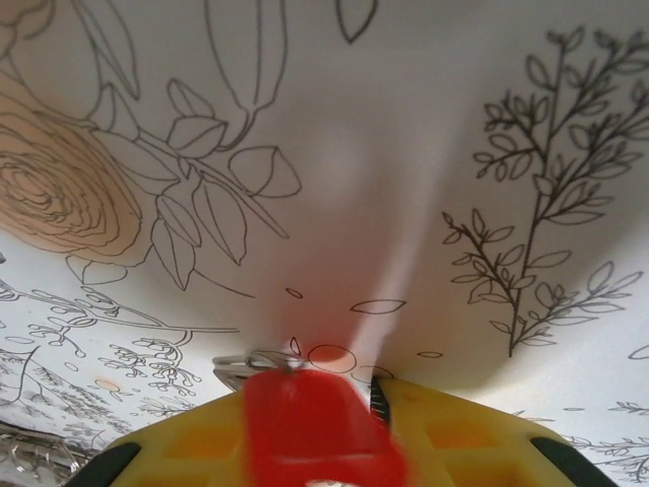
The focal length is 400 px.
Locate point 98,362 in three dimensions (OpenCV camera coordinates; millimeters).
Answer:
(-70, 37, 120)

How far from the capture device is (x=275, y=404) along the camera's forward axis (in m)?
0.076

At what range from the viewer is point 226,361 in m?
0.099

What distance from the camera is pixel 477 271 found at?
0.058m

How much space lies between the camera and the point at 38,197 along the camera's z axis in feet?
0.215

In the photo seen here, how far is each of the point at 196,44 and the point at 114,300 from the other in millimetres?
67

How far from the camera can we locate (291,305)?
74mm

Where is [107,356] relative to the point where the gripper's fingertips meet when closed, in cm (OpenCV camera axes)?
(-6.5, -0.3, 2.1)

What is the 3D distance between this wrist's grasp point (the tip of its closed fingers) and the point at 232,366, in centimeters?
2.7

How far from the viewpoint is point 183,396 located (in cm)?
12.7

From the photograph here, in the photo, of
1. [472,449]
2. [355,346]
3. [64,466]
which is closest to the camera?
[472,449]

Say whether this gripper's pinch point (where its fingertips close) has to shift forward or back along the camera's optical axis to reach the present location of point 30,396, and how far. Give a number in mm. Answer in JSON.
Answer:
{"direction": "forward", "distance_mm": 75}

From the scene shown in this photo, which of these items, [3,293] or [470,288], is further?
[3,293]

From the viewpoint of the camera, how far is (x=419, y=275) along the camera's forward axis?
61mm

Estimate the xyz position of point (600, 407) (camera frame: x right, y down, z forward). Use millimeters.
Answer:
(55, 33, 79)

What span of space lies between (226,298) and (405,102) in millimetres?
52

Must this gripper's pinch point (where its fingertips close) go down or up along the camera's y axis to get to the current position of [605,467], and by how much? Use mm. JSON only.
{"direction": "down", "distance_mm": 22}

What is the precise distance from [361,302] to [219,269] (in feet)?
0.085

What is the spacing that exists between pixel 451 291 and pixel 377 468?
3.2cm

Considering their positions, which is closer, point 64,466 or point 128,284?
point 128,284

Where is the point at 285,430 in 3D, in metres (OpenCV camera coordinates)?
(-0.008, 0.034, 0.072)

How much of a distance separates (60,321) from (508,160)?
0.364 feet

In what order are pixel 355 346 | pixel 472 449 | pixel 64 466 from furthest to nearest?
pixel 64 466
pixel 355 346
pixel 472 449

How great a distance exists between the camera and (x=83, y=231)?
7.0 centimetres

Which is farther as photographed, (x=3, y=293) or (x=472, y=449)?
(x=3, y=293)

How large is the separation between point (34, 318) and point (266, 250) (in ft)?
0.268

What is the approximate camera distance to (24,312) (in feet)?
0.337
